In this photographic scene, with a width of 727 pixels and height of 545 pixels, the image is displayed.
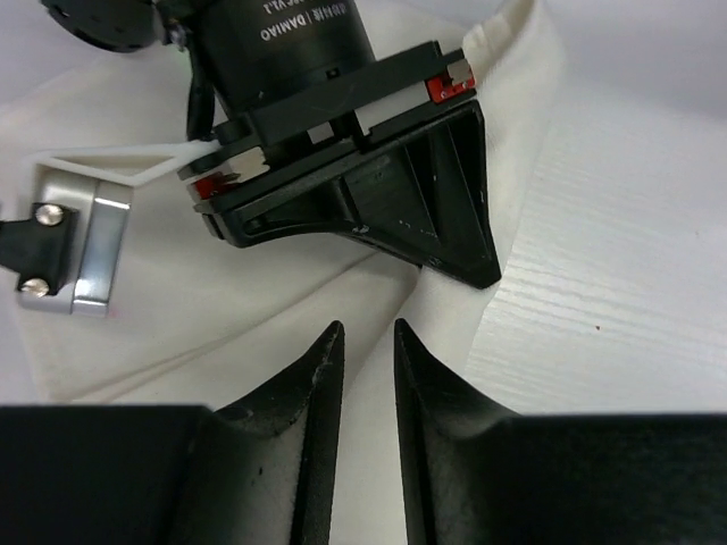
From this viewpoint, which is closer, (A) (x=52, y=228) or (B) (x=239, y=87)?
(A) (x=52, y=228)

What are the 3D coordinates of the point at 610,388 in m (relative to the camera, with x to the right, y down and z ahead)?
(0.117, 0.056, 0.215)

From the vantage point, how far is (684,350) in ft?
0.71

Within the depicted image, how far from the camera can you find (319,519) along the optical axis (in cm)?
8.5

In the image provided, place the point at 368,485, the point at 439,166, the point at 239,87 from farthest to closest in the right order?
the point at 368,485
the point at 439,166
the point at 239,87

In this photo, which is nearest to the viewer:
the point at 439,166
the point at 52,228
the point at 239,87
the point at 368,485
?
the point at 52,228

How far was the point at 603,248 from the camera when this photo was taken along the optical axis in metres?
0.22

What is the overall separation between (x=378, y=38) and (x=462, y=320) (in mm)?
152

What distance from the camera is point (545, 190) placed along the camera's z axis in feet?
0.74

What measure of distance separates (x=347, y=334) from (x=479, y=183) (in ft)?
0.30

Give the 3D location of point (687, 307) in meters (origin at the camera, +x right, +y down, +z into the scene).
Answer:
(0.159, 0.017, 0.220)

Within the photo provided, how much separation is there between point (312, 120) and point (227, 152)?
0.03m

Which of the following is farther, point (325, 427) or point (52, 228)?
point (52, 228)

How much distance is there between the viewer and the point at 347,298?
0.22m

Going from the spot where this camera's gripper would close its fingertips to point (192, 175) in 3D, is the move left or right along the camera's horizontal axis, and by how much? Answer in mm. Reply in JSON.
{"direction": "left", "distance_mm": 51}

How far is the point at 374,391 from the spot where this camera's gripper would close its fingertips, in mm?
74

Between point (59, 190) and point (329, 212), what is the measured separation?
7.9 centimetres

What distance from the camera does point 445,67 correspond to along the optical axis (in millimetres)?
149

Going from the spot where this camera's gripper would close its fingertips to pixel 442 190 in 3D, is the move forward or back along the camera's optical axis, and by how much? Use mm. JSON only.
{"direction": "forward", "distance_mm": 26}

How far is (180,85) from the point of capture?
0.23 meters

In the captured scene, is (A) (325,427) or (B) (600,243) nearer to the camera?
(A) (325,427)

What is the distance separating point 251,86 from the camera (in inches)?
5.43

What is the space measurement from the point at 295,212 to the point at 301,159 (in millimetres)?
19

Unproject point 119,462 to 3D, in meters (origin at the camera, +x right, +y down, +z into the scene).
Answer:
(-0.018, 0.014, 0.032)

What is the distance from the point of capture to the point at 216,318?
0.21 m

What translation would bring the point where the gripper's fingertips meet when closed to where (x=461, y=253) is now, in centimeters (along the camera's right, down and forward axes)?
(4.1, -2.7, 4.0)

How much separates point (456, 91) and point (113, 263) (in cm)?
12.4
